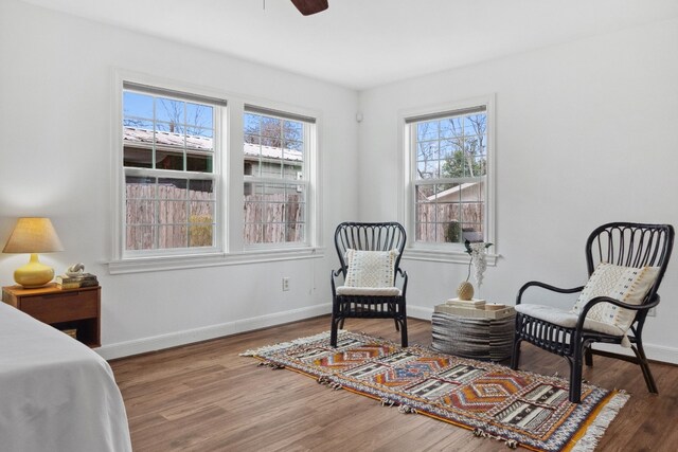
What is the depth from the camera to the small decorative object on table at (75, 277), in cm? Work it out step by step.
Edge pixels: (58, 281), (97, 277)
True size parallel to the image plane ≈ 25.8 cm
Apparent size = √((97 - 58)² + (281 - 277)²) = 39 px
Focal length ≈ 490 px
Depth = focal length × true size / apparent size = 490 × 25.8 / 39 = 324.2 cm
